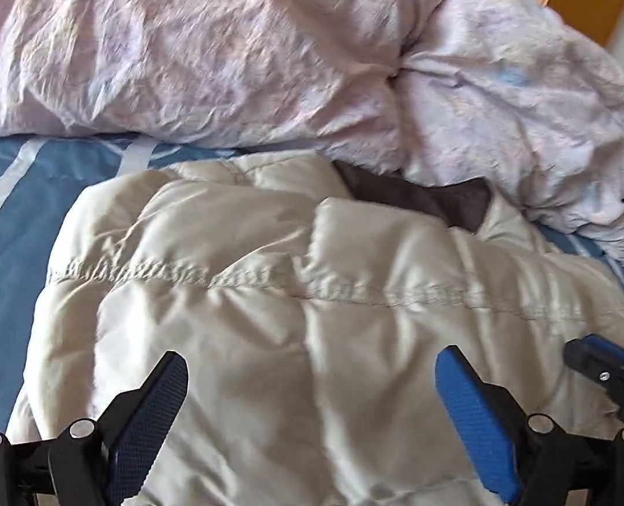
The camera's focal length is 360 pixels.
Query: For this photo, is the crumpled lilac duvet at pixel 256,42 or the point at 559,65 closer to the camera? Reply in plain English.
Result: The crumpled lilac duvet at pixel 256,42 is nearer the lens.
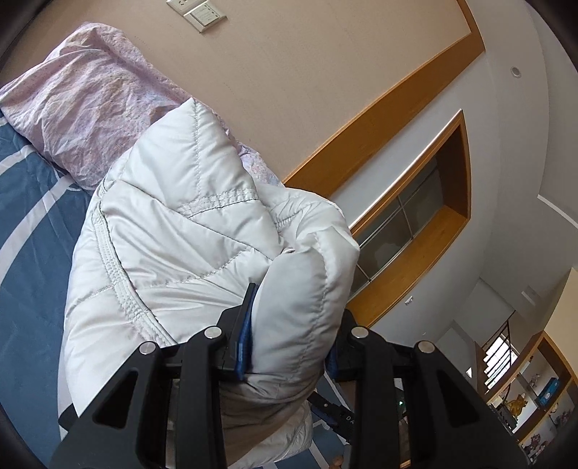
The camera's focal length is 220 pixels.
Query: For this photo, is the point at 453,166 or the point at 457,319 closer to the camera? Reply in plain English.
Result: The point at 453,166 is nearer the lens.
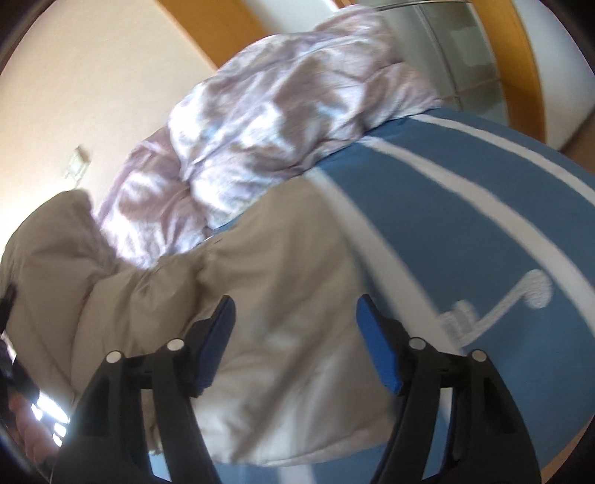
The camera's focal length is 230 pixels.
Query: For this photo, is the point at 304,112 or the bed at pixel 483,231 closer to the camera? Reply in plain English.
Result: The bed at pixel 483,231 is nearer the lens.
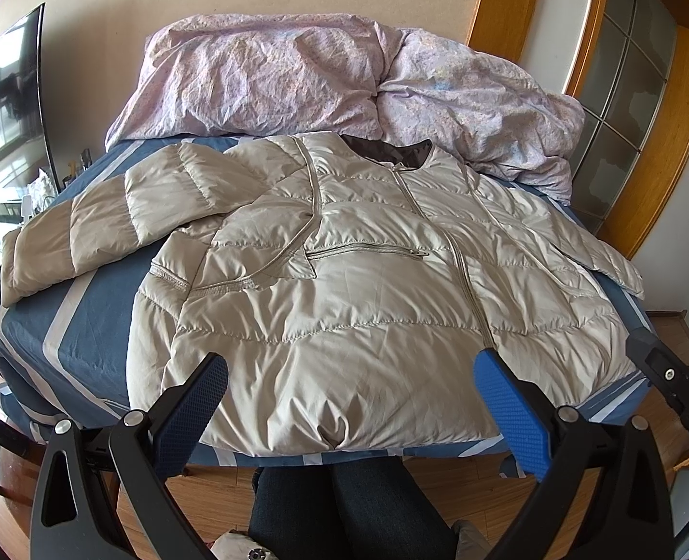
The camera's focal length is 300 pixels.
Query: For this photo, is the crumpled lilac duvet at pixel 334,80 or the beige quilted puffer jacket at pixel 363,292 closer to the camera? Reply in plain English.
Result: The beige quilted puffer jacket is nearer the lens.
